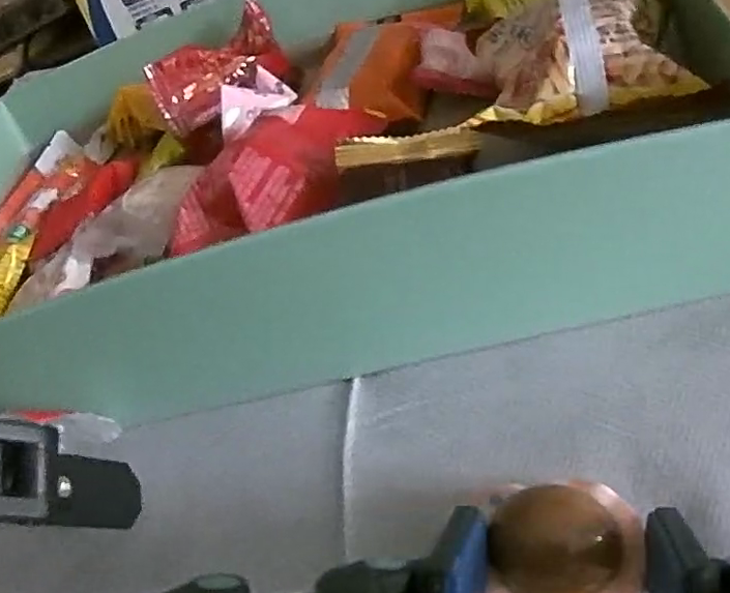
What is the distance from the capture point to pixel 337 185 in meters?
0.28

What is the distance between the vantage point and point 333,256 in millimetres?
200

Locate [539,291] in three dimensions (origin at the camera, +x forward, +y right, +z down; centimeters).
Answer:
(20.4, 4.7, -0.2)

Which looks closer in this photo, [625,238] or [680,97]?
[625,238]

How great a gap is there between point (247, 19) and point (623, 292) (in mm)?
255

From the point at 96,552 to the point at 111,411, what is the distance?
1.91 inches

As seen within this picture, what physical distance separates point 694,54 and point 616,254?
0.341 ft

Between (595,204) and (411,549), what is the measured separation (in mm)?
97

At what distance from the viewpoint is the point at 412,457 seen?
0.662ft

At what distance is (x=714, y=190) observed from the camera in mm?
177

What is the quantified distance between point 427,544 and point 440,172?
0.12 meters

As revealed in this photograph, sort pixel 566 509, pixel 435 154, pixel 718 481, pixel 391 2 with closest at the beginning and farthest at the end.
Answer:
1. pixel 566 509
2. pixel 718 481
3. pixel 435 154
4. pixel 391 2

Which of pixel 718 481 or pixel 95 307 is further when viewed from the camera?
pixel 95 307

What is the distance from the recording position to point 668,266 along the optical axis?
195mm

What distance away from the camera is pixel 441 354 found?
223 millimetres

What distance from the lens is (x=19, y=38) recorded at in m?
0.70

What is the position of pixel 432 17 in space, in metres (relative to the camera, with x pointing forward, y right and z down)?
(0.367, 0.028, -0.139)

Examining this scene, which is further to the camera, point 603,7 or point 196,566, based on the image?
point 603,7

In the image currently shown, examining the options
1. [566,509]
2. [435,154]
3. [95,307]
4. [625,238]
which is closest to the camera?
[566,509]

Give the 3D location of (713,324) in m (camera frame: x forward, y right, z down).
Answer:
(0.193, 0.094, 0.007)

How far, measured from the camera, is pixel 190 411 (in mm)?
246

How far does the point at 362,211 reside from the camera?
0.19 metres

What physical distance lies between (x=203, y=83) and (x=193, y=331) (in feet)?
0.54
